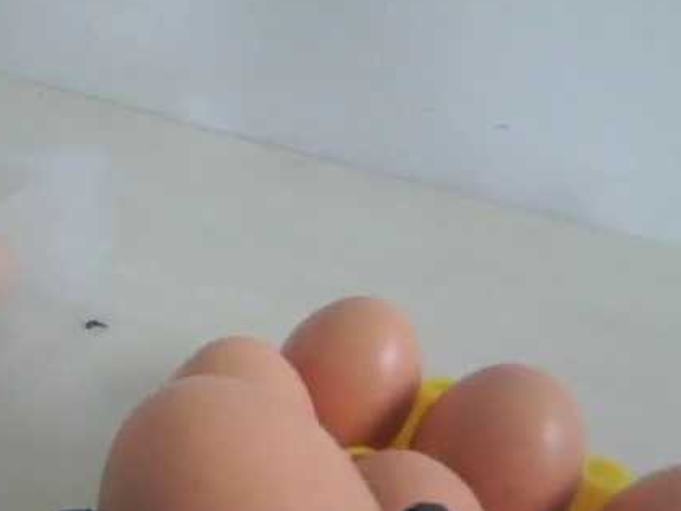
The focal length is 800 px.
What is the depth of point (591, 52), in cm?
39.4
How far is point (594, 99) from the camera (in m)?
0.404
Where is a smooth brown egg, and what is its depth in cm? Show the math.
Pixel: (355, 351)
Endpoints: (328, 304), (397, 432)
Size in the image = √((397 - 328)² + (432 - 304)²) = 145 px
Real size ≈ 4.1 cm
Depth = focal length × real size / size in the image = 800 × 4.1 / 145 = 22.6 cm
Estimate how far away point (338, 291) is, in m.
0.358
